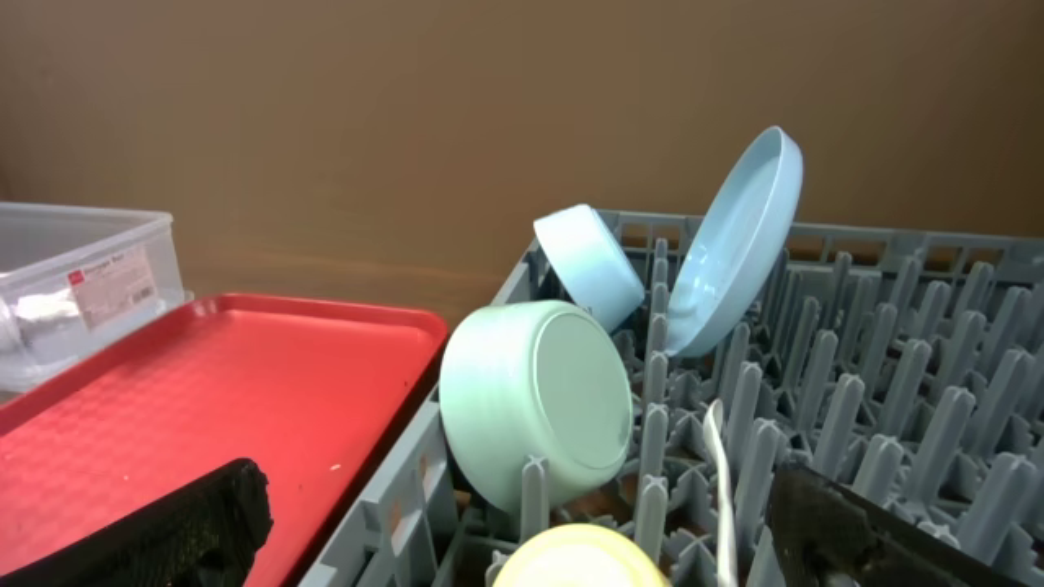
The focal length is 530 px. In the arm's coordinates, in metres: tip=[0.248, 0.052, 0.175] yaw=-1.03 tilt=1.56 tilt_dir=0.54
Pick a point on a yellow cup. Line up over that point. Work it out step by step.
Yellow cup: at (578, 555)
Going straight down, the gripper lands: below the image
Error right in the image ≈ 0.020 m
Error up in the image ≈ 0.046 m
Image right, in the arm's axes = (cos(yaw), sin(yaw)) = (cos(-1.03), sin(-1.03)) = (0.515, -0.857)
Image up, in the arm's axes = (-sin(yaw), cos(yaw)) = (0.857, 0.515)
Move = error right × image right + error up × image up = 0.020 × (0.515, -0.857) + 0.046 × (0.857, 0.515) = (0.050, 0.007) m
New position = tip + move = (0.248, 0.052) + (0.050, 0.007) = (0.298, 0.059) m
Length of the move = √(0.050² + 0.007²) = 0.050 m
Lined up already (within 0.02 m)? 0.050 ≥ 0.02, so no
